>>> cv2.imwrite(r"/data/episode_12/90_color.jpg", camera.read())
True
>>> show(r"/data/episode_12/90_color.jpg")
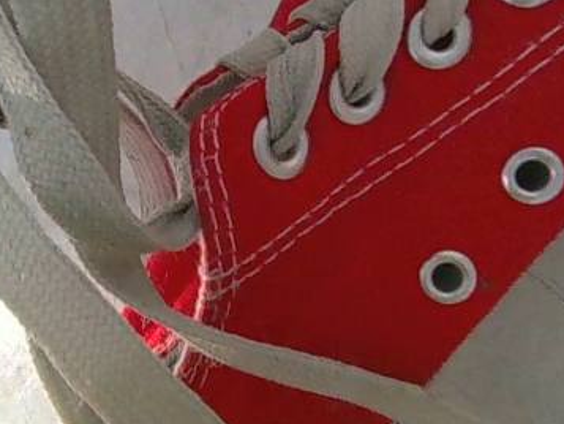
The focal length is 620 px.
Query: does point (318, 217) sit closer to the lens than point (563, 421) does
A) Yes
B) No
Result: A
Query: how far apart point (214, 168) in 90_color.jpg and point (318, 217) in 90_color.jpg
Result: 1.8 cm.
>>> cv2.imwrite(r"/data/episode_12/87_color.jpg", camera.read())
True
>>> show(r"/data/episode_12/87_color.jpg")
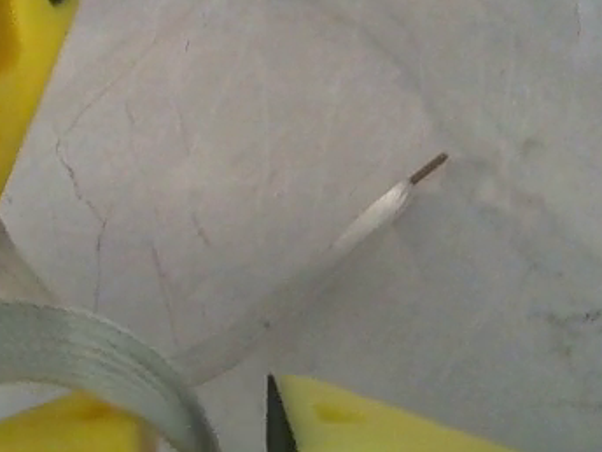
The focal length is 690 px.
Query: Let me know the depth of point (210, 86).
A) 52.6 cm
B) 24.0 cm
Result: B
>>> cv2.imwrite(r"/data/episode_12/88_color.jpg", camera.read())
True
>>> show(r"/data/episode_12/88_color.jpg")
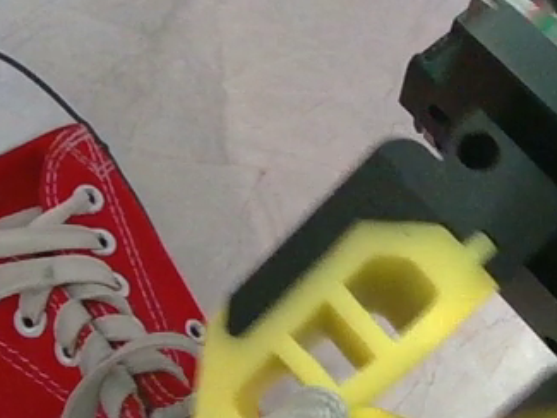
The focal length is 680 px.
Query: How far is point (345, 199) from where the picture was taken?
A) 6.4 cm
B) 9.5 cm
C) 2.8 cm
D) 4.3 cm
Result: B
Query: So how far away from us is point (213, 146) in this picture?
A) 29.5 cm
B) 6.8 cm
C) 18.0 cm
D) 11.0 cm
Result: A
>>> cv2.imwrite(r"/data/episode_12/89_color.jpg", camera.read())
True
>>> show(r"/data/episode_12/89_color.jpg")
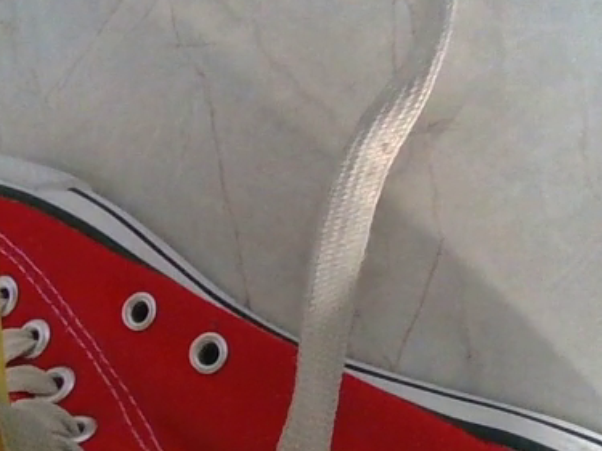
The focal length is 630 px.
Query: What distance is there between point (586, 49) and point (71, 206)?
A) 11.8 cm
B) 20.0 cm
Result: A
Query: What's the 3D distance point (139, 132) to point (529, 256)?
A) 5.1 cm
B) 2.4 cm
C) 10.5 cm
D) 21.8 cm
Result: C
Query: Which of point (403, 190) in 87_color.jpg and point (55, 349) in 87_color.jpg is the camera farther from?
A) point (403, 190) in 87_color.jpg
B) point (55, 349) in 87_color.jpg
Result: A
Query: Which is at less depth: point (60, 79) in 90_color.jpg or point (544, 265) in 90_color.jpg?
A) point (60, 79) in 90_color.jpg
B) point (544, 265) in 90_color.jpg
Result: A
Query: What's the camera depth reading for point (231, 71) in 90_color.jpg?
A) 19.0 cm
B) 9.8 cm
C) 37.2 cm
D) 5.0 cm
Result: B
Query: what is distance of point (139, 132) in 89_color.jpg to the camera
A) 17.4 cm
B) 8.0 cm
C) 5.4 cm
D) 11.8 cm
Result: A
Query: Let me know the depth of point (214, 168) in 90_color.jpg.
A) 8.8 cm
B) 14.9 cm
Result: A
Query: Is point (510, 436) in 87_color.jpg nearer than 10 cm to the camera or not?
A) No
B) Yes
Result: A
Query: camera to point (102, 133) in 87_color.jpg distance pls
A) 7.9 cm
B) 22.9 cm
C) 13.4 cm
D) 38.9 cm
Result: B
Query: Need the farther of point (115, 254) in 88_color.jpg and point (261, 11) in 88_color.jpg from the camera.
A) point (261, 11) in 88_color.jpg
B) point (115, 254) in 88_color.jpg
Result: A
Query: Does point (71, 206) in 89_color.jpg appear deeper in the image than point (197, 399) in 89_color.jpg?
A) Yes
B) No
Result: A
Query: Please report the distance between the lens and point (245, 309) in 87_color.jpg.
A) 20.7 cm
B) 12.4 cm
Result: A
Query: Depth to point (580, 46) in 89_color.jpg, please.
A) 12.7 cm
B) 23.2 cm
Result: A
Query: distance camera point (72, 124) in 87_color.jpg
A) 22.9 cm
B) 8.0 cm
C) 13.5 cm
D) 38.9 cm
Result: A
